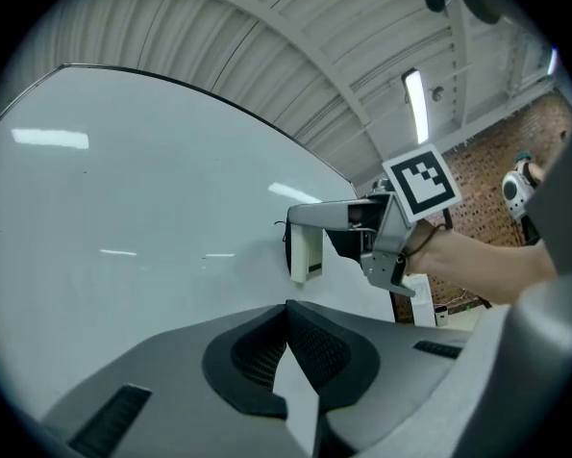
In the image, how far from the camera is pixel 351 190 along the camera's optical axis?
2.354ft

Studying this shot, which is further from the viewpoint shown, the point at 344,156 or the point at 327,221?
the point at 344,156

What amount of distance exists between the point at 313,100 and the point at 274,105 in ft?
1.379

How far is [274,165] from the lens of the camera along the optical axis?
12.07 inches

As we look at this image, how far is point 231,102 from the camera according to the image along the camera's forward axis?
0.960 feet

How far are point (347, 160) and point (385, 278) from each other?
2532 mm

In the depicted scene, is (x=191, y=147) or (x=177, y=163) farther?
(x=191, y=147)

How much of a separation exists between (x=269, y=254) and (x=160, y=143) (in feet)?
0.736

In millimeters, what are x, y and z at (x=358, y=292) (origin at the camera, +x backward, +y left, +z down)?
(-351, -196, 173)

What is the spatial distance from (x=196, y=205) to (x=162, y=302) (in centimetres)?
11.3

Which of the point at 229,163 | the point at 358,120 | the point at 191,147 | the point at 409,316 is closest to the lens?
the point at 191,147

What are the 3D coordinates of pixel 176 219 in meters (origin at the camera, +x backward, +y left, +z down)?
(-0.137, 0.120, -0.011)

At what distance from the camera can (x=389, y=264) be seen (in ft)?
0.461

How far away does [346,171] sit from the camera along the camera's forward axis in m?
2.465

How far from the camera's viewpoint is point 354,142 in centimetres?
185.6

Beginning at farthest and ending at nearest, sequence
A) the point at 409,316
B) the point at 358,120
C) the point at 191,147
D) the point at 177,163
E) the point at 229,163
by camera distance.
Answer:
the point at 409,316, the point at 358,120, the point at 229,163, the point at 191,147, the point at 177,163

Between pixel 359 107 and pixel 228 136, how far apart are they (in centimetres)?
174.8

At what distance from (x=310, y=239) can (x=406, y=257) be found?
0.398 feet

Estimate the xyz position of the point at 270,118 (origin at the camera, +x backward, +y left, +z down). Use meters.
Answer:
(-1.366, 0.164, -1.206)

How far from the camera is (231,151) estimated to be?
0.766 feet

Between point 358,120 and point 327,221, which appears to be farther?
point 358,120

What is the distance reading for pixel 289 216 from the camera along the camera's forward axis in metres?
0.187

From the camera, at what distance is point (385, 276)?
14.6cm
